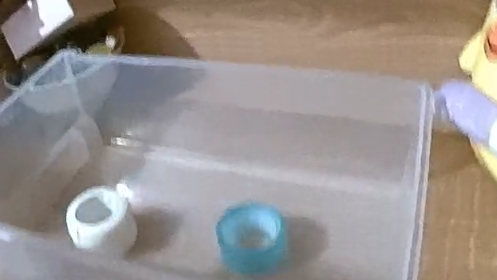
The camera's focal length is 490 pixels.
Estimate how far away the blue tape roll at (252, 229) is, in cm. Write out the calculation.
Physical size ≈ 4.0 cm
Edges: (246, 203), (258, 273)
Size in pixels = √((258 − 246)² + (273 − 203)²) = 71 px
Depth = focal length × physical size ÷ size in pixels = 490 × 4.0 ÷ 71 = 27.6 cm
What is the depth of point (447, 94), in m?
0.271
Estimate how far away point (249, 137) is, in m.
0.330
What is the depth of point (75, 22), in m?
0.353
